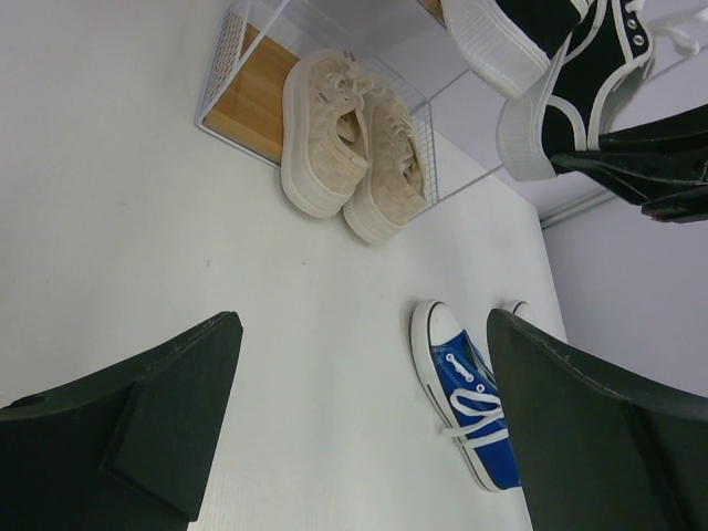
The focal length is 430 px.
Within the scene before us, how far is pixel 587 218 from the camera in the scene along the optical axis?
0.99 meters

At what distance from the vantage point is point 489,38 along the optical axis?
0.29 meters

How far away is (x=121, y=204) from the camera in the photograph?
365 millimetres

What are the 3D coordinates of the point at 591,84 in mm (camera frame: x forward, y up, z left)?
(326, 139, -177)

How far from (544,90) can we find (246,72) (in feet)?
1.12

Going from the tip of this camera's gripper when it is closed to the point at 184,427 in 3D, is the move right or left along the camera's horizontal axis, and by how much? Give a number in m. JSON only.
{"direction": "left", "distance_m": 0.043}

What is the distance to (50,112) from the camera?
35.3cm

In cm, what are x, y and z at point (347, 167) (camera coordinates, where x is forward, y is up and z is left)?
(44.5, 10.1, 1.2)

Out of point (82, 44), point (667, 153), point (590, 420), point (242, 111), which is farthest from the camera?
point (242, 111)

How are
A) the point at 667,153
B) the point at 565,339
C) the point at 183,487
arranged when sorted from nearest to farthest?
the point at 183,487
the point at 667,153
the point at 565,339

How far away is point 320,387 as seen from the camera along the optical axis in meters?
0.43

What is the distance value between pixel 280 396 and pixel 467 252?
0.44 meters

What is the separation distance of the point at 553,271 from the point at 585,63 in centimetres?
75.7

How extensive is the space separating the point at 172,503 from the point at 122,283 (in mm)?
289

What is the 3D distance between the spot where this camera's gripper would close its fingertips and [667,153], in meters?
0.26

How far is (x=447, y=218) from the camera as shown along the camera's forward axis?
0.73m

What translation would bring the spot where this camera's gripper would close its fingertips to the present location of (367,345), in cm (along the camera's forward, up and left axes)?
(34.9, -7.2, -0.8)

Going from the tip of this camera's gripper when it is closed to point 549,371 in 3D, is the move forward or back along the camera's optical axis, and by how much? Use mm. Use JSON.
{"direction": "back", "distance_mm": 51}

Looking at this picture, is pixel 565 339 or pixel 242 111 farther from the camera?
pixel 565 339

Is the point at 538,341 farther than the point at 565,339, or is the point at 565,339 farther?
the point at 565,339

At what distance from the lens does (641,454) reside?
0.07 meters

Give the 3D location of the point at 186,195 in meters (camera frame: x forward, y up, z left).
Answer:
(0.410, 0.068, 0.165)

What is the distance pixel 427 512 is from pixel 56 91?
543 mm

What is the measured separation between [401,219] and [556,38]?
258 mm

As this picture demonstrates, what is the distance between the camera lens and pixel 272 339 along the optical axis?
0.42 metres

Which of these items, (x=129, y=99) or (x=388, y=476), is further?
(x=388, y=476)

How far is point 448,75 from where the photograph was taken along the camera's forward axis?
2.356ft
